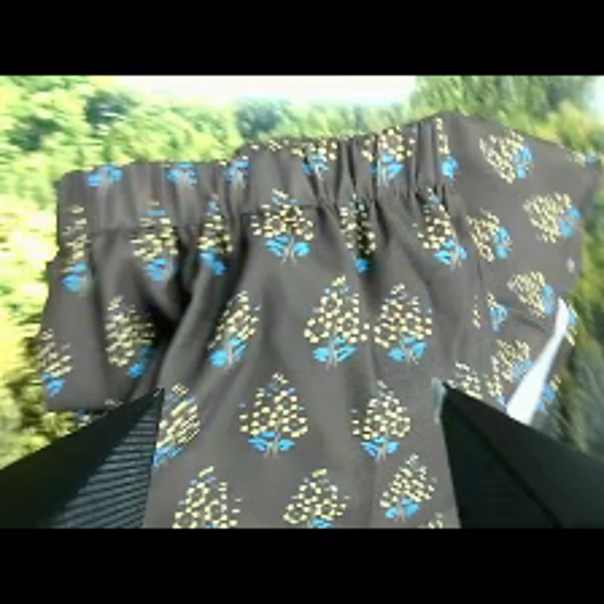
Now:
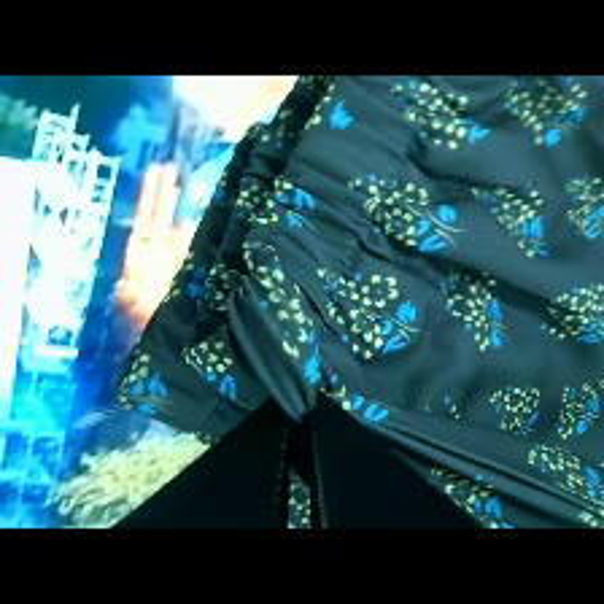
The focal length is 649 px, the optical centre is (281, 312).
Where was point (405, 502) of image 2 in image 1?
on the gripper
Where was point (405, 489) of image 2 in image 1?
on the gripper
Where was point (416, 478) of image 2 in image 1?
on the gripper
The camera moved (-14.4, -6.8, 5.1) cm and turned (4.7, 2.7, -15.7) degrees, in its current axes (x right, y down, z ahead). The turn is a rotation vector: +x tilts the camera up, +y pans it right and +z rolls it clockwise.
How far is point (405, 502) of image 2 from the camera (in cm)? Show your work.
Match in image 1: it moves with the camera, so can't triangulate
Estimated depth ≈ 11.1 cm
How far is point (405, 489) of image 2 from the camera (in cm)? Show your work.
Match in image 1: it moves with the camera, so can't triangulate
Estimated depth ≈ 11.4 cm
